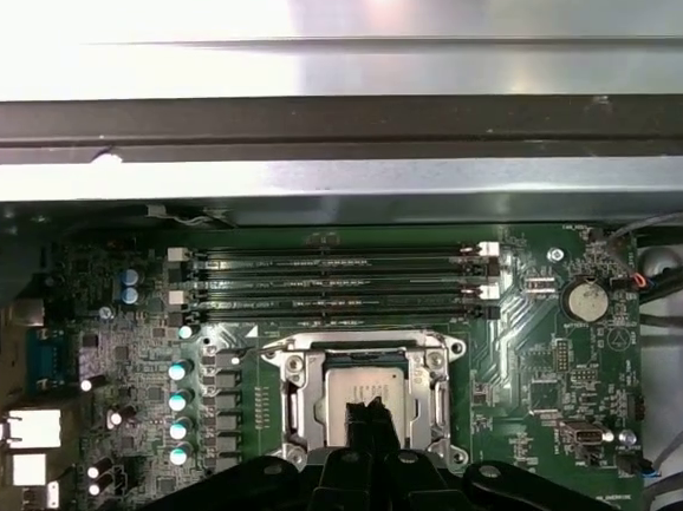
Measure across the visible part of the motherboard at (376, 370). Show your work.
Real size ~ 30.4 cm
Opposite edges: (27, 381), (639, 363)
Size in the image = sqrt((639 - 27)**2 + (381 - 363)**2) = 612 px
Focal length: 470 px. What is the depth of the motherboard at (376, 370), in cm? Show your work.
Distance = focal length * real size / size in the image = 470 * 30.4 / 612 = 23.3 cm
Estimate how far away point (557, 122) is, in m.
0.087
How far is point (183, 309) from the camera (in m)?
0.224
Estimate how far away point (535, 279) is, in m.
0.238
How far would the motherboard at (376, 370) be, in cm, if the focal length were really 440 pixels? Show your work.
Distance = focal length * real size / size in the image = 440 * 30.4 / 612 = 21.9 cm
